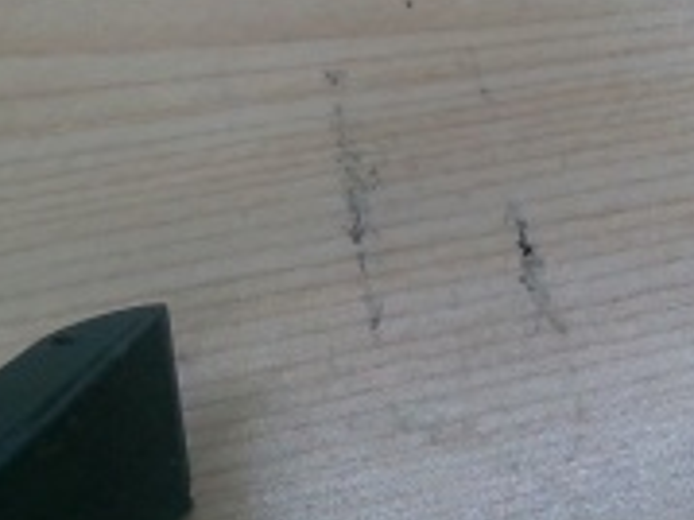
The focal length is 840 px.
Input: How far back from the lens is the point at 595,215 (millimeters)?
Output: ~111 mm
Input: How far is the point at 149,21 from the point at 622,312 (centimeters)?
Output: ~8.6 cm
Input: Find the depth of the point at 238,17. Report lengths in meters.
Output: ~0.137 m
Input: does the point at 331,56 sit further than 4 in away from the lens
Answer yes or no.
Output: Yes
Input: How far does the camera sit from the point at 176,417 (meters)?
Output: ~0.089 m
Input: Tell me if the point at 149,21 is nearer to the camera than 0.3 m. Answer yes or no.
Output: Yes
